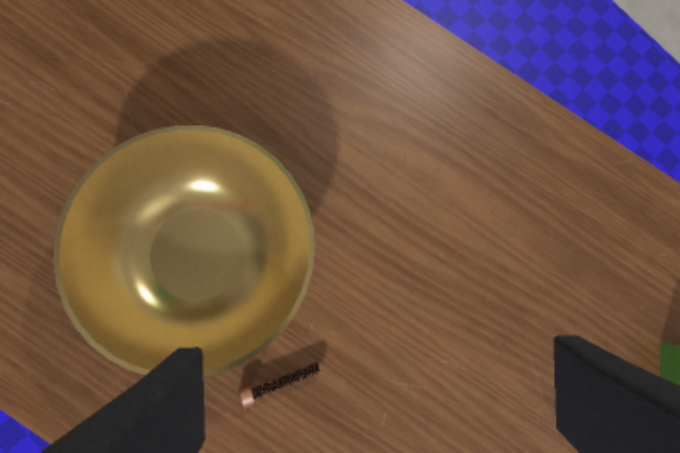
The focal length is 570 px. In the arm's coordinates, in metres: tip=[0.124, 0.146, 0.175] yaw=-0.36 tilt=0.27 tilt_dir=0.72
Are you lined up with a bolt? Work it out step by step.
Bolt: pixel (274, 385)
Spot straight below the gripper: (306, 346)
Gap right in the image ≈ -0.020 m
Gap up in the image ≈ -0.023 m
Image right, in the arm's axes = (cos(yaw), sin(yaw)) = (cos(-0.36), sin(-0.36)) = (0.936, -0.352)
Image up, in the arm's axes = (-sin(yaw), cos(yaw)) = (0.352, 0.936)
Move = gap right × image right + gap up × image up = -0.020 × (0.936, -0.352) + (-0.023) × (0.352, 0.936) = (-0.027, -0.014) m
Target = tip + move = (0.124, 0.146) + (-0.027, -0.014) = (0.097, 0.132) m
Distance to move = √((-0.027)² + (-0.014)²) = 0.030 m
Lined up (within 0.02 m)? 0.030 ≥ 0.02, so no
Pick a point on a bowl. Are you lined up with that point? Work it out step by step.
Bowl: pixel (183, 250)
Spot straight below the gripper: (306, 346)
Gap right in the image ≈ -0.078 m
Gap up in the image ≈ 0.063 m
Image right, in the arm's axes = (cos(yaw), sin(yaw)) = (cos(-0.36), sin(-0.36)) = (0.936, -0.352)
Image up, in the arm's axes = (-sin(yaw), cos(yaw)) = (0.352, 0.936)
Move = gap right × image right + gap up × image up = -0.078 × (0.936, -0.352) + 0.063 × (0.352, 0.936) = (-0.051, 0.086) m
Target = tip + move = (0.124, 0.146) + (-0.051, 0.086) = (0.073, 0.232) m
Distance to move = √((-0.051)² + 0.086²) = 0.100 m
Lined up (within 0.02 m)? 0.100 ≥ 0.02, so no
